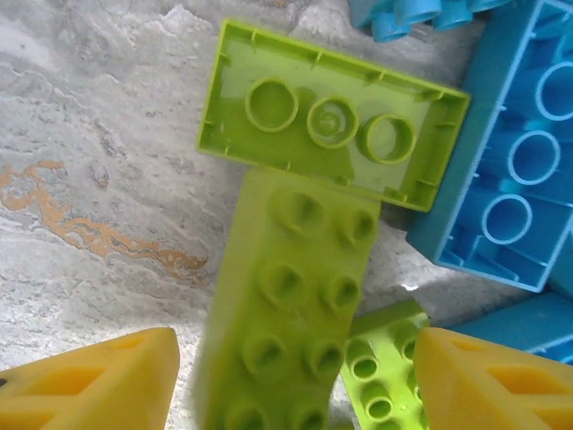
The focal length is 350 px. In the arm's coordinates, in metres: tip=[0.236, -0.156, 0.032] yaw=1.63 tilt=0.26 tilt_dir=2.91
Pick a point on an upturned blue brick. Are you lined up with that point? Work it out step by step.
Upturned blue brick: at (510, 170)
Going straight down, the gripper lands at: (295, 347)
Error right in the image ~ 0.052 m
Error up in the image ~ 0.047 m
Image right, in the arm's axes = (cos(yaw), sin(yaw)) = (cos(1.63), sin(1.63)) = (-0.059, 0.998)
Image up, in the arm's axes = (-sin(yaw), cos(yaw)) = (-0.998, -0.059)
Move = error right * image right + error up * image up = 0.052 * (-0.059, 0.998) + 0.047 * (-0.998, -0.059) = (-0.050, 0.049) m
Target = tip + move = (0.236, -0.156) + (-0.050, 0.049) = (0.186, -0.107) m
Length of the move = sqrt((-0.050)**2 + 0.049**2) = 0.070 m
Lined up (within 0.02 m)? 0.070 >= 0.02, so no
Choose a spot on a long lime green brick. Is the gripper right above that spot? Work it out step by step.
Long lime green brick: at (295, 296)
Going straight down, the gripper lands at: (295, 347)
Error right in the image ~ -0.001 m
Error up in the image ~ 0.020 m
Image right, in the arm's axes = (cos(yaw), sin(yaw)) = (cos(1.63), sin(1.63)) = (-0.059, 0.998)
Image up, in the arm's axes = (-sin(yaw), cos(yaw)) = (-0.998, -0.059)
Move = error right * image right + error up * image up = -0.001 * (-0.059, 0.998) + 0.020 * (-0.998, -0.059) = (-0.020, -0.002) m
Target = tip + move = (0.236, -0.156) + (-0.020, -0.002) = (0.216, -0.158) m
Length of the move = sqrt((-0.020)**2 + (-0.002)**2) = 0.02010 m
Lined up (within 0.02 m)? 0.02010 >= 0.02, so no
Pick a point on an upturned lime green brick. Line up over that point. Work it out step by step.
Upturned lime green brick: at (331, 125)
Going straight down, the gripper lands at: (295, 347)
Error right in the image ~ 0.010 m
Error up in the image ~ 0.057 m
Image right, in the arm's axes = (cos(yaw), sin(yaw)) = (cos(1.63), sin(1.63)) = (-0.059, 0.998)
Image up, in the arm's axes = (-sin(yaw), cos(yaw)) = (-0.998, -0.059)
Move = error right * image right + error up * image up = 0.010 * (-0.059, 0.998) + 0.057 * (-0.998, -0.059) = (-0.057, 0.007) m
Target = tip + move = (0.236, -0.156) + (-0.057, 0.007) = (0.179, -0.149) m
Length of the move = sqrt((-0.057)**2 + 0.007**2) = 0.057 m
Lined up before the move (within 0.02 m)? 0.057 >= 0.02, so no
